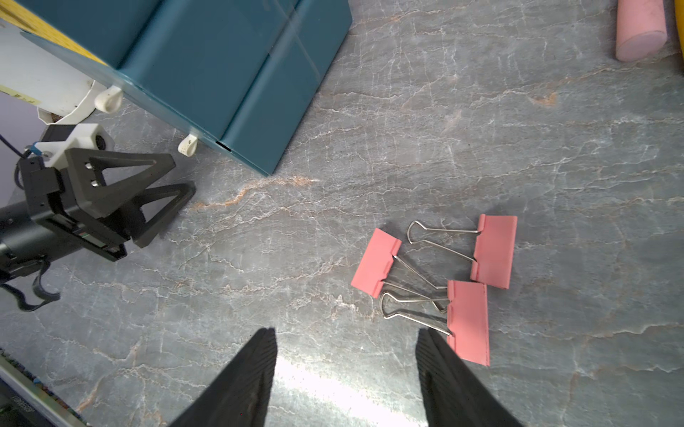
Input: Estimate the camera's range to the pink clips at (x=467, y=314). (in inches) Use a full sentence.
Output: The range from the camera to the pink clips at (x=467, y=314) is 6.9 inches.
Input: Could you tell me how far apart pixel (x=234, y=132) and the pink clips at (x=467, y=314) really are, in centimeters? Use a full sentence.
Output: The direct distance between pixel (x=234, y=132) and the pink clips at (x=467, y=314) works out to 22.8 centimeters.
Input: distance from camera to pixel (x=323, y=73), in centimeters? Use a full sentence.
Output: Looking through the camera, pixel (x=323, y=73) is about 27.6 centimeters away.
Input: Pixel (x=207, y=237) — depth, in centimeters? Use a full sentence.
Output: Pixel (x=207, y=237) is at a depth of 28.0 centimeters.
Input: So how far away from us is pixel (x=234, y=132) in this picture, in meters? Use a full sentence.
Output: From the viewpoint of this photo, pixel (x=234, y=132) is 0.206 meters away.
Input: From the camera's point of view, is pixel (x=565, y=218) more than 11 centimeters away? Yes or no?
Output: yes
